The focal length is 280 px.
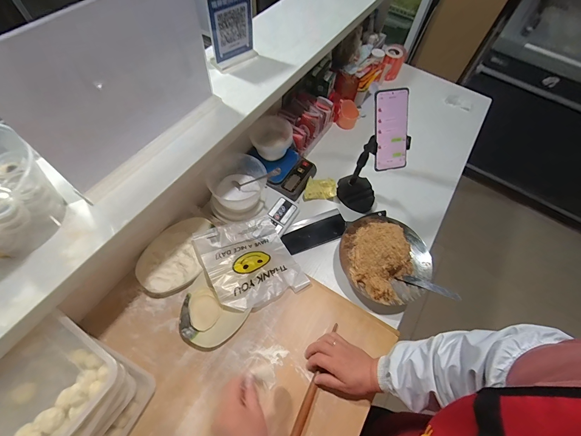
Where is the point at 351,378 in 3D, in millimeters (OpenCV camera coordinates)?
(113, 298, 514)

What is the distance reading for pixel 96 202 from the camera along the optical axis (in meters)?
0.428

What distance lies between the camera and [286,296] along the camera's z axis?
2.069 ft

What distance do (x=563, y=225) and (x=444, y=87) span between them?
1.541 metres

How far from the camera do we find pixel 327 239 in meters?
0.733

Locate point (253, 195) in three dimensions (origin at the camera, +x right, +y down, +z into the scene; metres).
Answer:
(-0.092, -0.056, 0.688)

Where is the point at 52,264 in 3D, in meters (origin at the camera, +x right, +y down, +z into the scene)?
(-0.321, 0.062, 0.373)

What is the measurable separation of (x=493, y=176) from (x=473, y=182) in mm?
239

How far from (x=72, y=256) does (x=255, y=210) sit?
41.0cm

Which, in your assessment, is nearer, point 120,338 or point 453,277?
point 120,338

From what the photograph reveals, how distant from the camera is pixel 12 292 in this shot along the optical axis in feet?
1.170

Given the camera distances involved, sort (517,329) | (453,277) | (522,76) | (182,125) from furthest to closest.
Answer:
(453,277) > (522,76) > (182,125) > (517,329)

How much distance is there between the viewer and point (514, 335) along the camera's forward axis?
13.38 inches

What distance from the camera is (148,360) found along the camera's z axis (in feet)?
1.817

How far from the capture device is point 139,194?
44.1 centimetres

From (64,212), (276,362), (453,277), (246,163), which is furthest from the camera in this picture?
(453,277)

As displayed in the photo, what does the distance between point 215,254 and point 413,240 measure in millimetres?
493

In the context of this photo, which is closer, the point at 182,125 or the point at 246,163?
the point at 182,125

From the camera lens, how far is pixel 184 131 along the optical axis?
1.653 feet

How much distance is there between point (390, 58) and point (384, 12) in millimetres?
238

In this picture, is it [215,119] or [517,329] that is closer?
[517,329]

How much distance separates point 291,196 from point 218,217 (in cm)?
20.8

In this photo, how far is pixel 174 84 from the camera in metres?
0.463
